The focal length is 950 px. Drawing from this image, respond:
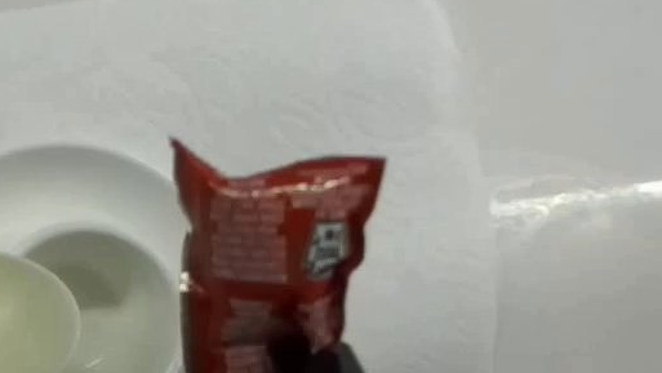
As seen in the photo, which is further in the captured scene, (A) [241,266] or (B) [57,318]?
(B) [57,318]

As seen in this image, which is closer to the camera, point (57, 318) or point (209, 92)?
point (57, 318)

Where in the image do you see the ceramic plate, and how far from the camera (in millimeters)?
[34, 167], 302 millimeters

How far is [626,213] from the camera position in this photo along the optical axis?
420 mm

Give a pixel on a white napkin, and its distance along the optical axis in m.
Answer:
(318, 39), 0.365 m

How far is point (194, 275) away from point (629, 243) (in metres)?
0.30

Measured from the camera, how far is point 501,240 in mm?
396

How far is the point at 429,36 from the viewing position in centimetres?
38.4

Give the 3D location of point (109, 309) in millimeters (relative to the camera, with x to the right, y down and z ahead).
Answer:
(-76, 42, 318)

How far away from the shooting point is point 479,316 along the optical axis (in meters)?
0.38

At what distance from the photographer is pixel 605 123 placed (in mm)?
417

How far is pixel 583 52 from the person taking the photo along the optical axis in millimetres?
414

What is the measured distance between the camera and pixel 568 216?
409 millimetres

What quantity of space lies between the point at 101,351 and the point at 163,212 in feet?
0.17

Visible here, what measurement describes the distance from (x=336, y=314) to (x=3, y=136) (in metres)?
0.19

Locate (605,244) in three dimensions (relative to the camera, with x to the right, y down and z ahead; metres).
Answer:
(0.109, 0.025, 0.416)

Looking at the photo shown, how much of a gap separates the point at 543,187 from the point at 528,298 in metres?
0.04

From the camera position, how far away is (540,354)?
1.318 feet

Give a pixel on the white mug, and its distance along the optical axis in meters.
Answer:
(132, 368), 0.297 meters

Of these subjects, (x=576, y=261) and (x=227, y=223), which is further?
(x=576, y=261)
